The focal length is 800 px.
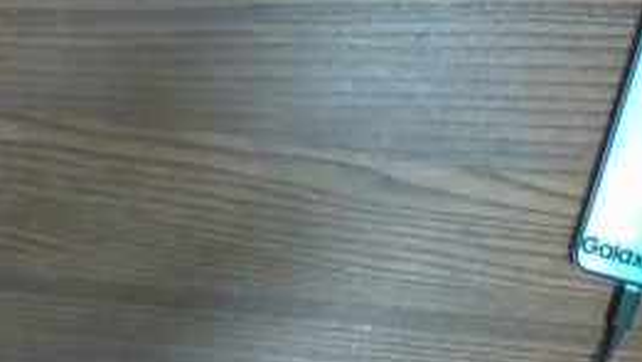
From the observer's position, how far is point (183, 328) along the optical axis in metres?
0.39

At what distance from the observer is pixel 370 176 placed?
0.38m

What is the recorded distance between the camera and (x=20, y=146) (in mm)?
372

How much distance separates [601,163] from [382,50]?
12.4cm

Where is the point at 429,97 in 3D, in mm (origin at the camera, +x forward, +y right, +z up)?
(382, 53, 40)

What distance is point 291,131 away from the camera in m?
0.38

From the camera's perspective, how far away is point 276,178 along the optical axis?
0.38m

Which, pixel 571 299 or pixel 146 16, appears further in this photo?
pixel 571 299

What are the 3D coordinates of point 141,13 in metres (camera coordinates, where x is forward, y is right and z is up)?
(0.370, -0.079, 0.075)

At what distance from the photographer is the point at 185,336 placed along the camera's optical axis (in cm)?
38.6

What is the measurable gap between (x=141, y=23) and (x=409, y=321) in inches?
7.39

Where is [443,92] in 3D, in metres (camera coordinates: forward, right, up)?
(0.383, 0.060, 0.043)

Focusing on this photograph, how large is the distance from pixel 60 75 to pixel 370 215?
0.503 ft

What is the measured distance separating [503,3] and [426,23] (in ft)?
0.13

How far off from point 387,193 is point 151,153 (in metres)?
0.11

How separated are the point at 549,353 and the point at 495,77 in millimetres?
144

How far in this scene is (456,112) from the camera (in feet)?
1.26

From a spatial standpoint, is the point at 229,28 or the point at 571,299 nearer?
the point at 229,28

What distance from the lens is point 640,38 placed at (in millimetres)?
380

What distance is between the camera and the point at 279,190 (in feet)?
1.25
